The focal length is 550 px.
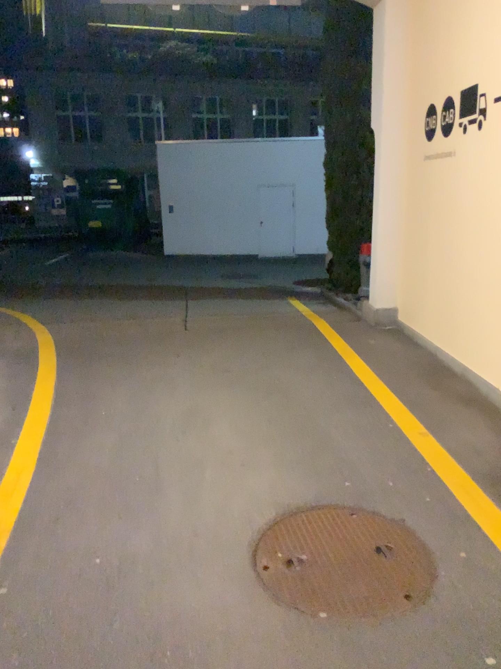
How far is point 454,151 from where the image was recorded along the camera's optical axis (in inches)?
175

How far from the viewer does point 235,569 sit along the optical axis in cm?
224

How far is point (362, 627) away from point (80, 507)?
4.80ft

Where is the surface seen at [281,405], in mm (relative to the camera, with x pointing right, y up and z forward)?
(233, -561, 3969)

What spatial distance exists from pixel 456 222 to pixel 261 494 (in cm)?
290

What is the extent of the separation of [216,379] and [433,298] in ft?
6.79

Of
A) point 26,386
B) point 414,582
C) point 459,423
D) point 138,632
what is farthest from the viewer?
point 26,386

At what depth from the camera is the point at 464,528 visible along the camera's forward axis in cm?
248

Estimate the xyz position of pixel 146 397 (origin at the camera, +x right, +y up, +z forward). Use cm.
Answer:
(-78, -53, 415)

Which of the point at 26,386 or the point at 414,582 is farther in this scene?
the point at 26,386

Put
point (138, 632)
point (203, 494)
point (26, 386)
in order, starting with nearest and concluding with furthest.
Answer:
point (138, 632)
point (203, 494)
point (26, 386)

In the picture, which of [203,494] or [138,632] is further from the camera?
[203,494]

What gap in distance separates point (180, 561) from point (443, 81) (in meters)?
4.21

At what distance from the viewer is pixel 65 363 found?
4.94 meters

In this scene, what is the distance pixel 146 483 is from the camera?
2928 millimetres

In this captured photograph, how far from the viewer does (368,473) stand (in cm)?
299

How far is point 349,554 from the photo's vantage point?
233 cm

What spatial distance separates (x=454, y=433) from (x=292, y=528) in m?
1.43

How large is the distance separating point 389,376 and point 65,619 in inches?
123

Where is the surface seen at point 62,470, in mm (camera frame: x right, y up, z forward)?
(-1046, -801, 3084)

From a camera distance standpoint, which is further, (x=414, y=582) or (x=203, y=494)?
(x=203, y=494)

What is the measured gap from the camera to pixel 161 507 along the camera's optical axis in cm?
270

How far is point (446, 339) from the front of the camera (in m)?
4.72
